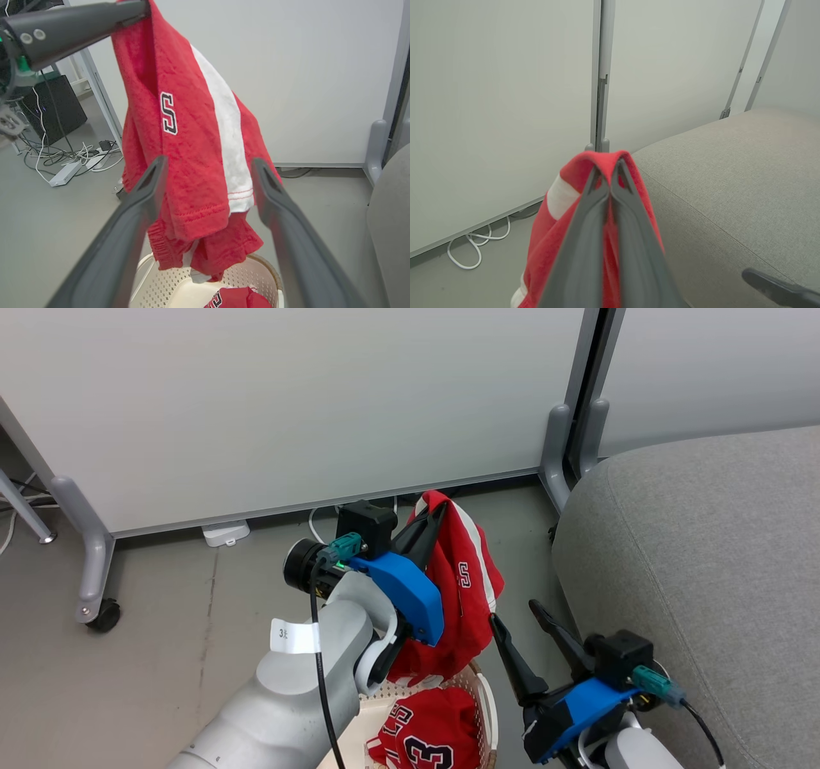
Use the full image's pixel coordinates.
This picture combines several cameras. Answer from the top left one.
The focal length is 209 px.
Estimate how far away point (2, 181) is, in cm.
128.8
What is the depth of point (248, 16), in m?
0.566
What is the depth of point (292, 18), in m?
0.542
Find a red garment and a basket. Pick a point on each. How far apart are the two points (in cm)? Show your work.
Red garment: at (195, 140), depth ≈ 13.6 cm
Basket: at (255, 273), depth ≈ 44.3 cm
Offset in the image plane ≈ 28.8 cm
Depth offset = 44.3 - 13.6 = 30.7 cm
Straight-line distance = sqrt(offset in the image plane^2 + depth offset^2) = sqrt(28.8^2 + 30.7^2) = 42.1 cm
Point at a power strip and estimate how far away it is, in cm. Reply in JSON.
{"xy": [68, 171], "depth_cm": 117.5}
